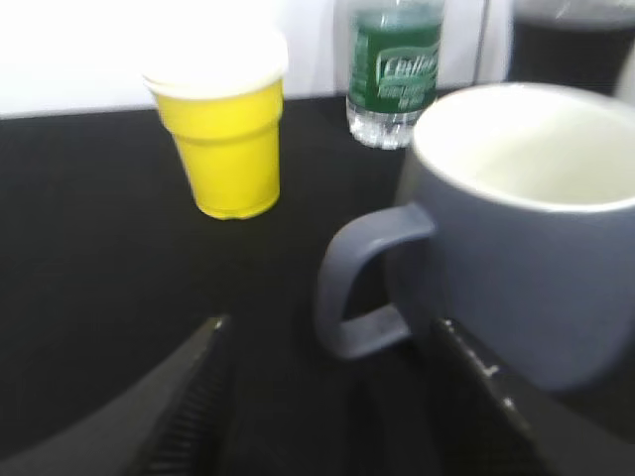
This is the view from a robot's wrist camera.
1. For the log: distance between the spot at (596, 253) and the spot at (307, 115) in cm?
25.2
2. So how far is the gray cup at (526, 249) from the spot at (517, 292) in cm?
1.5
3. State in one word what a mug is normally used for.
Drinking
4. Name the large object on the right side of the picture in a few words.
A blue-gray mug
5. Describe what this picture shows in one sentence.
A blue-gray mug with a pale interior sits on a dark surface near a yellow object with a white top and a clear container with a green label, with dark gripper fingers at the bottom edge.
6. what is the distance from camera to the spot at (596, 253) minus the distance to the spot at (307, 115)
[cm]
-22.4
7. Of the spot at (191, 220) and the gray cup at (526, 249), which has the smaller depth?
gray cup at (526, 249)
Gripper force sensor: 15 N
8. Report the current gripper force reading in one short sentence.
The gripper force reading is 15 N.
